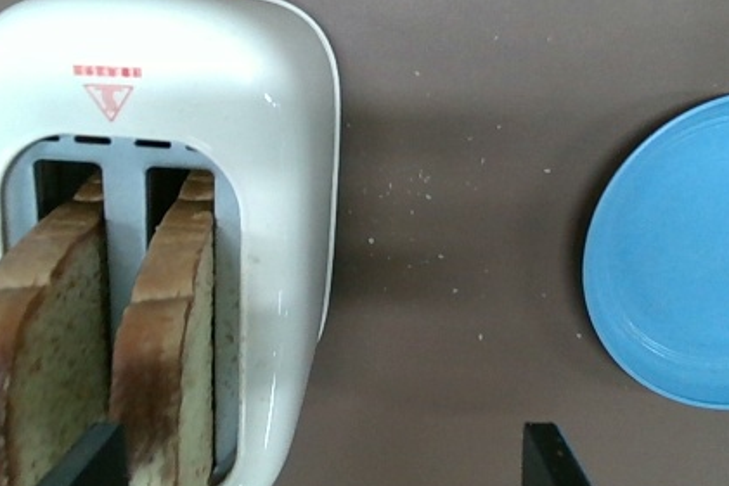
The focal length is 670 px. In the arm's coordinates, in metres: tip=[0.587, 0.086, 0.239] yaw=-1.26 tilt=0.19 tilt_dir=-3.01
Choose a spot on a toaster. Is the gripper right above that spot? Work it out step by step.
Toaster: at (146, 85)
Where the gripper would land: (365, 173)
Error right in the picture ≈ -0.067 m
Error up in the picture ≈ 0.076 m
Picture right, in the arm's axes = (cos(yaw), sin(yaw)) = (cos(-1.26), sin(-1.26)) = (0.306, -0.952)
Picture up, in the arm's axes = (-sin(yaw), cos(yaw)) = (0.952, 0.306)
Move = error right × picture right + error up × picture up = -0.067 × (0.306, -0.952) + 0.076 × (0.952, 0.306) = (0.052, 0.087) m
New position = tip + move = (0.587, 0.086) + (0.052, 0.087) = (0.639, 0.173) m
Length of the move = √(0.052² + 0.087²) = 0.101 m
Lined up (within 0.02 m)? 0.101 ≥ 0.02, so no
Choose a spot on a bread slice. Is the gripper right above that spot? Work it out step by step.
Bread slice: at (161, 400)
Where the gripper would land: (365, 173)
Error right in the picture ≈ -0.048 m
Error up in the picture ≈ -0.002 m
Picture right, in the arm's axes = (cos(yaw), sin(yaw)) = (cos(-1.26), sin(-1.26)) = (0.306, -0.952)
Picture up, in the arm's axes = (-sin(yaw), cos(yaw)) = (0.952, 0.306)
Move = error right × picture right + error up × picture up = -0.048 × (0.306, -0.952) + (-0.002) × (0.952, 0.306) = (-0.017, 0.045) m
New position = tip + move = (0.587, 0.086) + (-0.017, 0.045) = (0.570, 0.131) m
Length of the move = √((-0.017)² + 0.045²) = 0.048 m
Lined up (within 0.02 m)? 0.048 ≥ 0.02, so no
